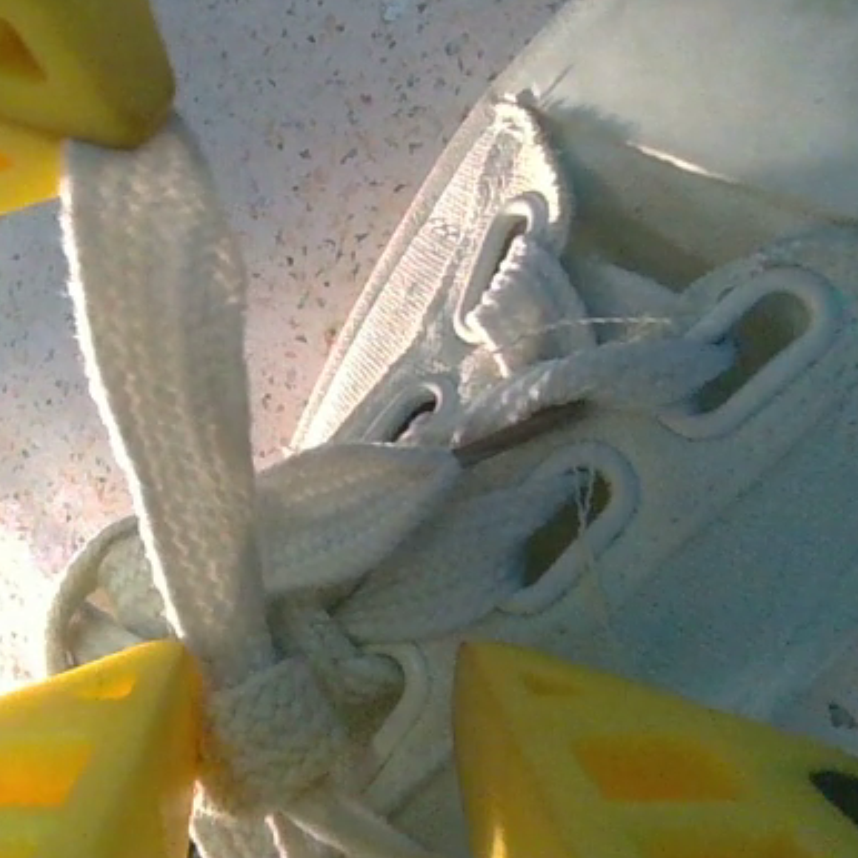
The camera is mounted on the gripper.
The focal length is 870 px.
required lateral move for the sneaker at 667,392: Right
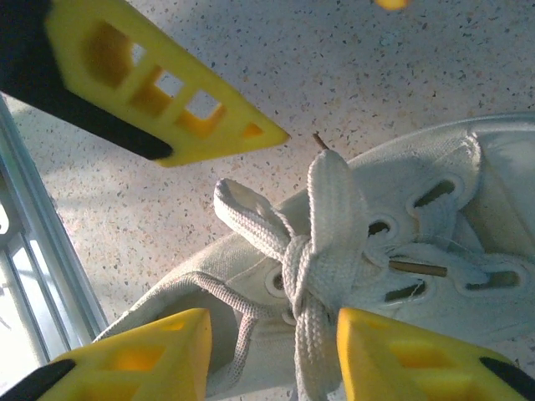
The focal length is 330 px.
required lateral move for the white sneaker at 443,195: Right
